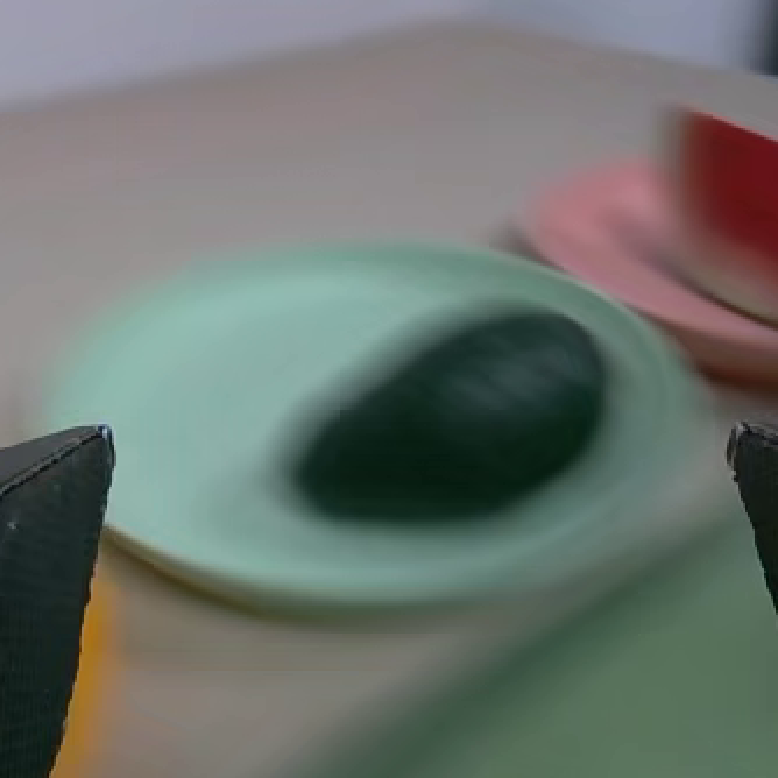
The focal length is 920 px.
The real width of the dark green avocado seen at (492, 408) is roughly 5 centimeters.
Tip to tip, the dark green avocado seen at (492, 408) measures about 9 centimeters.
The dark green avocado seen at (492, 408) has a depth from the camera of 24 centimeters.
